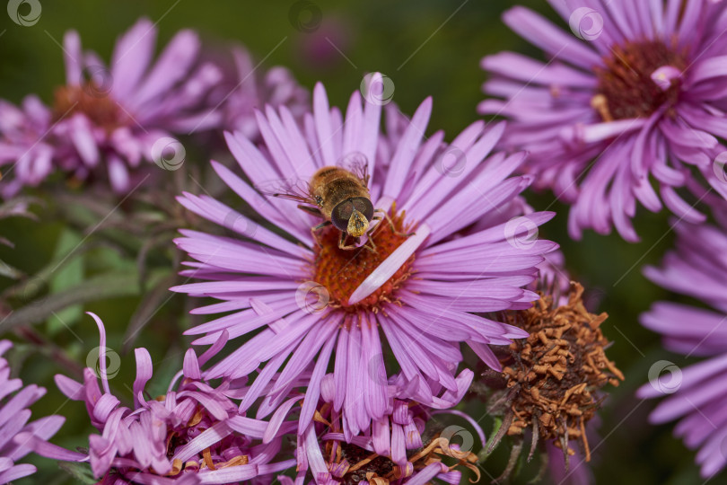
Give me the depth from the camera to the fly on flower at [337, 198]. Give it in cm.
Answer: 11.1 centimeters
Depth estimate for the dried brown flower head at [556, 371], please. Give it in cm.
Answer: 10.3 centimeters
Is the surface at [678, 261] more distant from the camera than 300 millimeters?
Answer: No
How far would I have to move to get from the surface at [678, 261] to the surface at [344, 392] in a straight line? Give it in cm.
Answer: 5.6 centimeters
